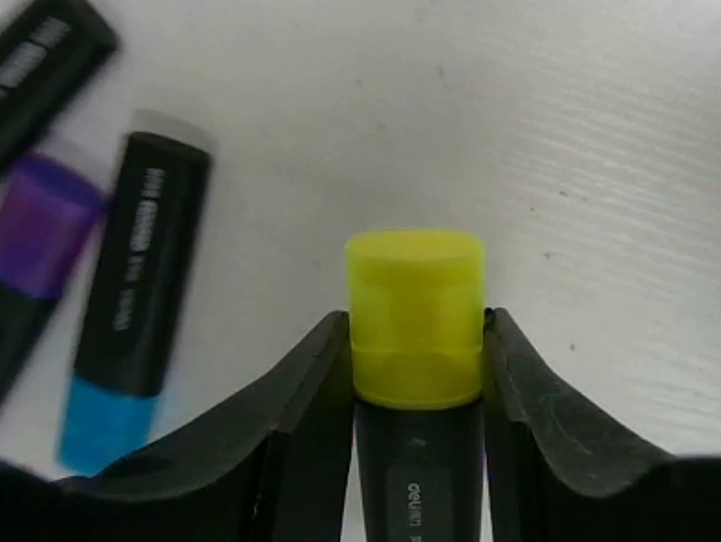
(1) What's the range from the camera to pixel 677,259?
Solution: Estimated at 19 cm.
(2) How much distance separates the camera from pixel 110,286?
Solution: That's 21 cm.
(3) What's the camera depth reading for pixel 147,242?
Solution: Roughly 20 cm.
(4) What is the Euclidean distance between pixel 677,259 and pixel 147,242?
Solution: My estimate is 14 cm.
